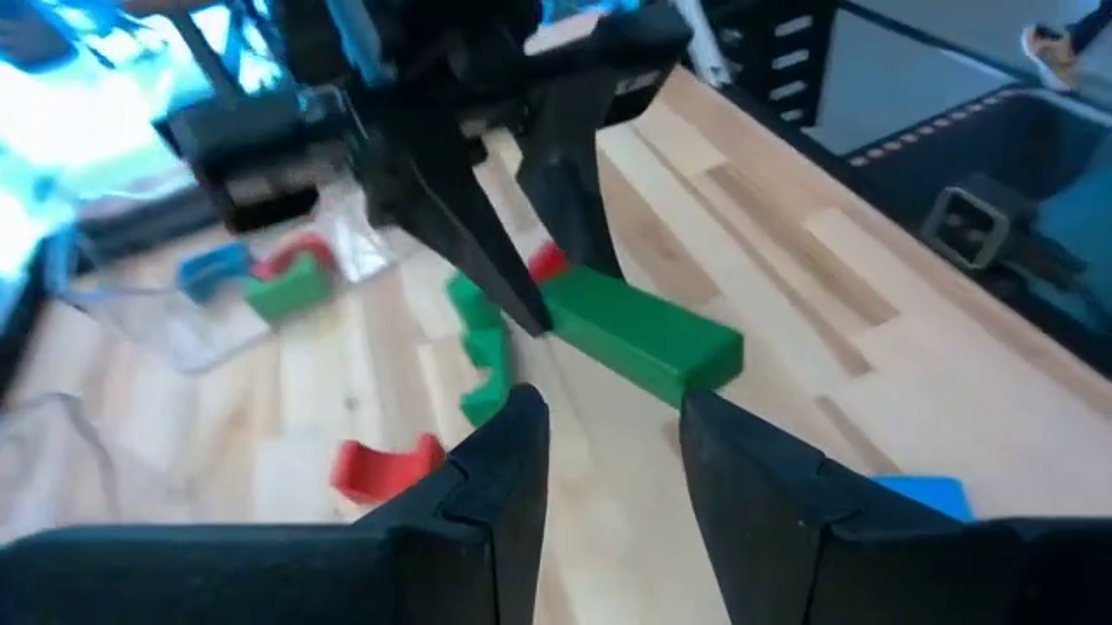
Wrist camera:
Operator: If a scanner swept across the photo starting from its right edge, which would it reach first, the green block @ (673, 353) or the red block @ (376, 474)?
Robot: the green block
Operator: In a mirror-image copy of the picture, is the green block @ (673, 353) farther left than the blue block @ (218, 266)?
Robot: yes
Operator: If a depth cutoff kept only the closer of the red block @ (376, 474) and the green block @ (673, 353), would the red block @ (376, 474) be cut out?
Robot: yes
